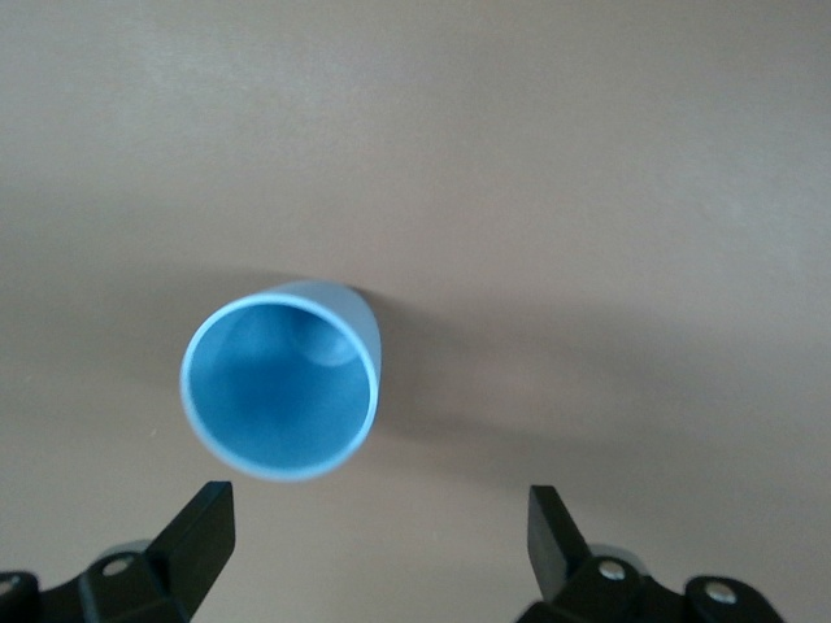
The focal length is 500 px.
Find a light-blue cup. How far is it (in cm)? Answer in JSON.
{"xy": [281, 369], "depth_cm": 28.4}
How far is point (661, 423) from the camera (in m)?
0.309
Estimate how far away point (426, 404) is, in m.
0.310
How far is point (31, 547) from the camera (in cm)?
34.1
